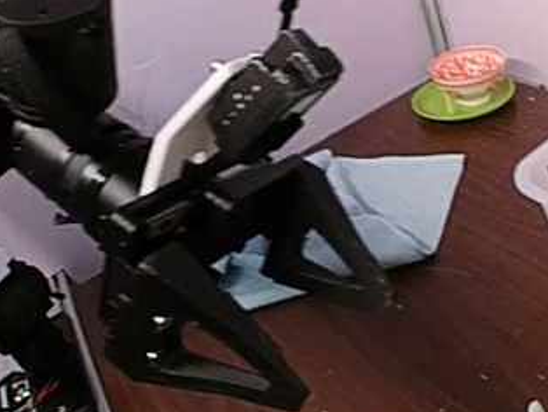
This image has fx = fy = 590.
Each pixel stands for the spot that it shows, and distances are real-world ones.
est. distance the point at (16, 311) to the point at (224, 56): 462 mm
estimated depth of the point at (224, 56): 832 mm
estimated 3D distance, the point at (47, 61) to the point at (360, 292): 182 mm
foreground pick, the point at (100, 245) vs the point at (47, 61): the point at (47, 61)
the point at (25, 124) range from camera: 293 mm
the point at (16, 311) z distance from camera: 557 mm
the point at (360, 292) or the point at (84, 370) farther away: the point at (84, 370)
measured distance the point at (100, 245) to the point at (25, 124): 79 mm
